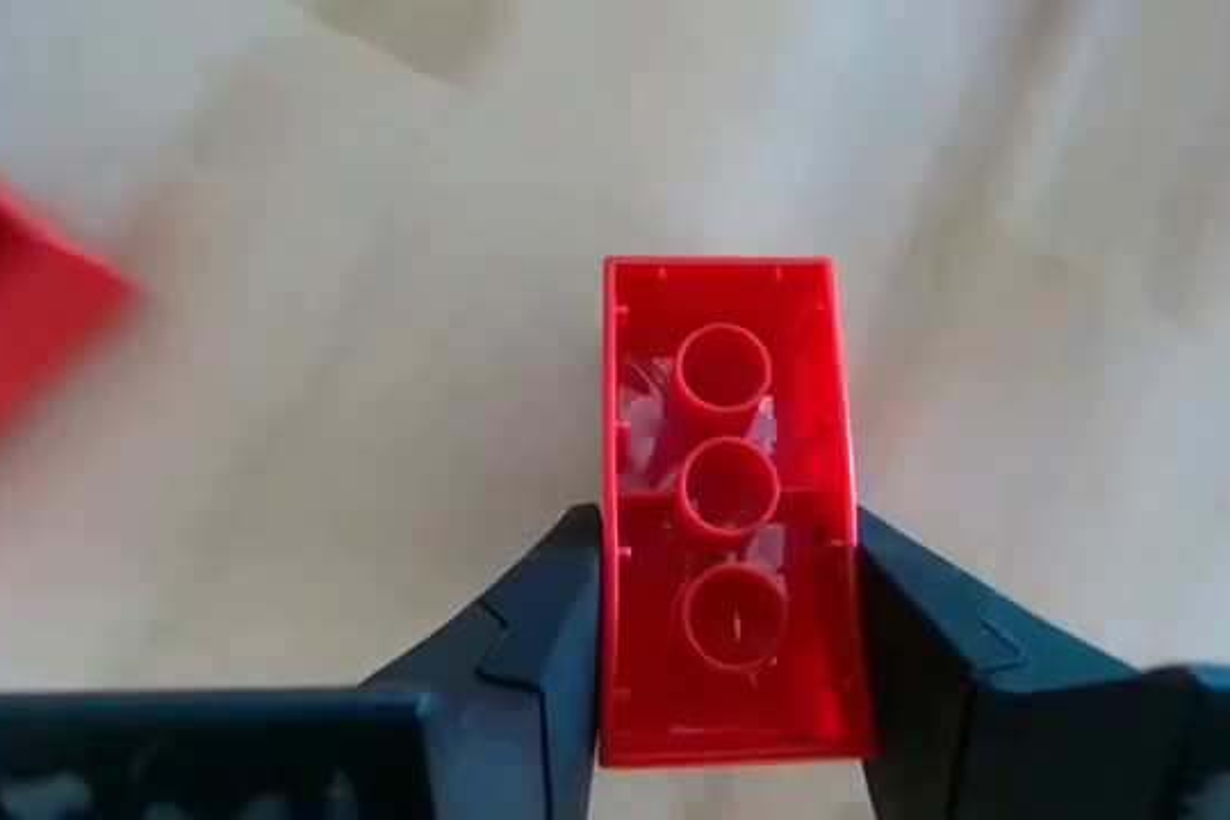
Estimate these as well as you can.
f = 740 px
The longest measurement of the glossy red plastic block at <734, 686> is around 0.06 meters.
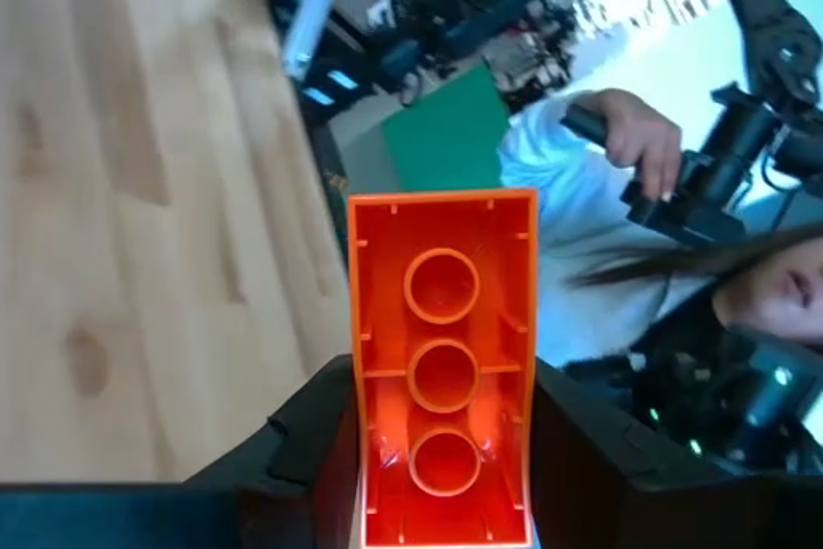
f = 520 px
The longest measurement of the orange-red block is around 0.06 meters.
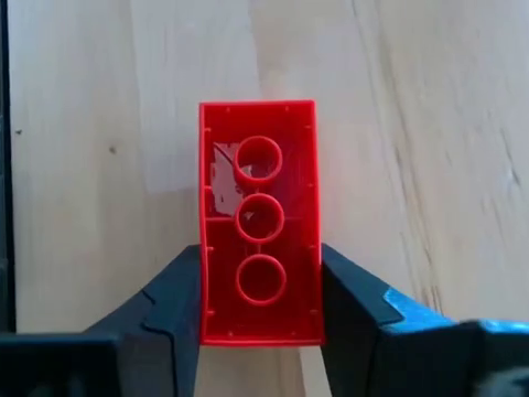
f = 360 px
The longest measurement of the red block is around 0.06 meters.
